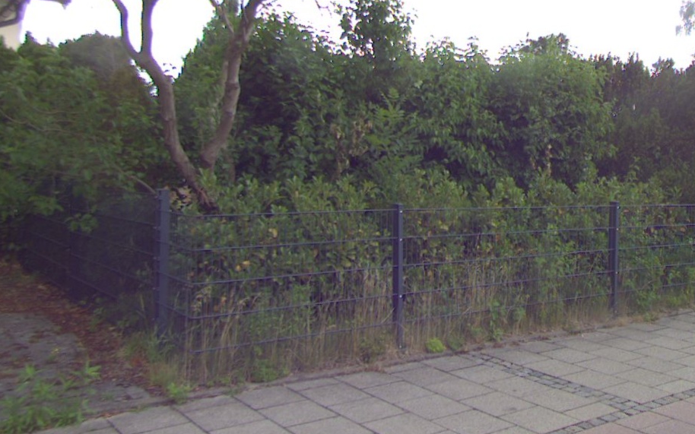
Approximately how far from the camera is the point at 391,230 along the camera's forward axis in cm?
637

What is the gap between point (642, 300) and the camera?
707 cm

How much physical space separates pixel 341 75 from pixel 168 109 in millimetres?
1969

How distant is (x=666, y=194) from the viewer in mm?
8552

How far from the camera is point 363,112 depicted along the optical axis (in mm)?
6791

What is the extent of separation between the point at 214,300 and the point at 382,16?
384cm

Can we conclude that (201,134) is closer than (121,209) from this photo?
No

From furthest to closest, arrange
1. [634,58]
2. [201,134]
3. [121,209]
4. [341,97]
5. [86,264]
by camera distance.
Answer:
[634,58] → [341,97] → [86,264] → [201,134] → [121,209]

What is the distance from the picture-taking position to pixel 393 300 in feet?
20.6

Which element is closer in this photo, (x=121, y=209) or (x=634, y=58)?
(x=121, y=209)

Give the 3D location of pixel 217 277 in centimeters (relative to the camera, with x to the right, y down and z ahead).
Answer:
(-89, 40, 551)

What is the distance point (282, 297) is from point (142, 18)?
2.12 metres

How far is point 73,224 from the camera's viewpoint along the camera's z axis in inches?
251

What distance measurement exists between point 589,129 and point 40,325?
6035 mm

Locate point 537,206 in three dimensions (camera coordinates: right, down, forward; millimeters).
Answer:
(1962, -100, 7603)

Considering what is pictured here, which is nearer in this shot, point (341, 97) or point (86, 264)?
point (86, 264)

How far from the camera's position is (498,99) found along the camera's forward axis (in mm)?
8173

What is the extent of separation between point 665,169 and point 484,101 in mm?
2455

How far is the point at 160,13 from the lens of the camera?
549cm

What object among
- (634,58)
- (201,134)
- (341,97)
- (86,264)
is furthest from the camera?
(634,58)

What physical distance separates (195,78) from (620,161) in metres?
5.38

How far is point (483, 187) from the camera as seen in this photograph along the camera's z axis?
8240mm

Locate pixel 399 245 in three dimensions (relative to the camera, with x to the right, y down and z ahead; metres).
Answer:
(0.46, 0.23, 6.43)
